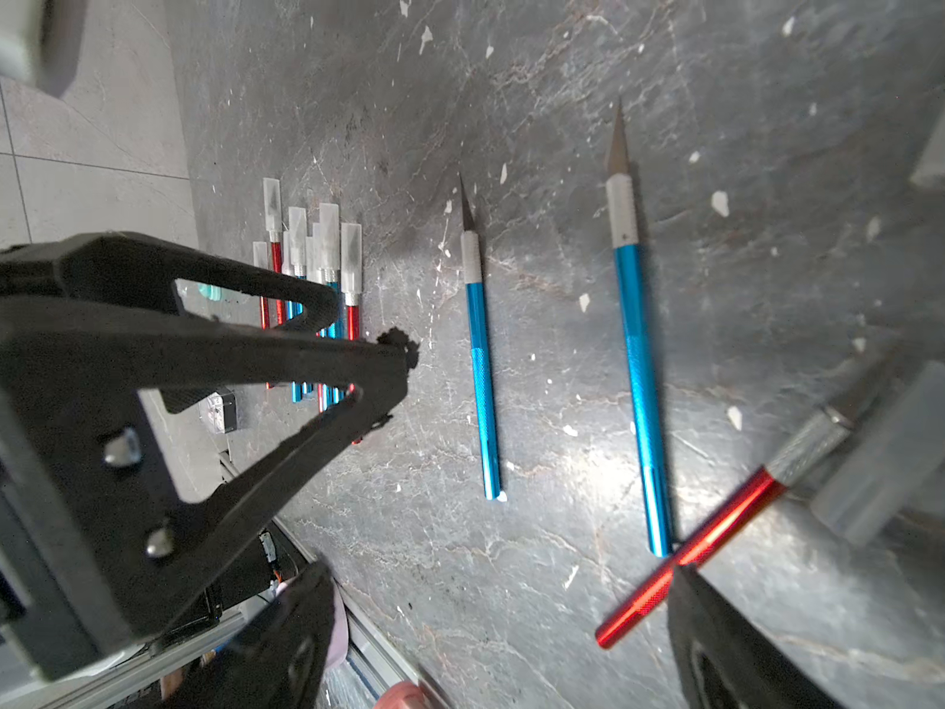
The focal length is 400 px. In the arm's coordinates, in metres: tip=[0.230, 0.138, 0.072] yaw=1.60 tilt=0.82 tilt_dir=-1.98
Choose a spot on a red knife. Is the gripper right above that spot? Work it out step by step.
Red knife: pixel (714, 533)
Spot straight below the gripper: (636, 487)
Error right in the image ~ 0.028 m
Error up in the image ~ -0.002 m
Image right, in the arm's axes = (cos(yaw), sin(yaw)) = (cos(1.60), sin(1.60)) = (-0.029, 1.000)
Image up, in the arm's axes = (-sin(yaw), cos(yaw)) = (-1.000, -0.029)
Move = error right * image right + error up * image up = 0.028 * (-0.029, 1.000) + (-0.002) * (-1.000, -0.029) = (0.001, 0.028) m
Target = tip + move = (0.230, 0.138) + (0.001, 0.028) = (0.231, 0.166) m
Distance to move = sqrt(0.001**2 + 0.028**2) = 0.028 m
Lined up (within 0.02 m)? 0.028 >= 0.02, so no
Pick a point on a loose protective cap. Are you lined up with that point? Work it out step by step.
Loose protective cap: pixel (905, 454)
Spot straight below the gripper: (636, 487)
Error right in the image ~ 0.065 m
Error up in the image ~ 0.031 m
Image right, in the arm's axes = (cos(yaw), sin(yaw)) = (cos(1.60), sin(1.60)) = (-0.029, 1.000)
Image up, in the arm's axes = (-sin(yaw), cos(yaw)) = (-1.000, -0.029)
Move = error right * image right + error up * image up = 0.065 * (-0.029, 1.000) + 0.031 * (-1.000, -0.029) = (-0.033, 0.064) m
Target = tip + move = (0.230, 0.138) + (-0.033, 0.064) = (0.197, 0.202) m
Distance to move = sqrt((-0.033)**2 + 0.064**2) = 0.072 m
Lined up (within 0.02 m)? 0.072 >= 0.02, so no
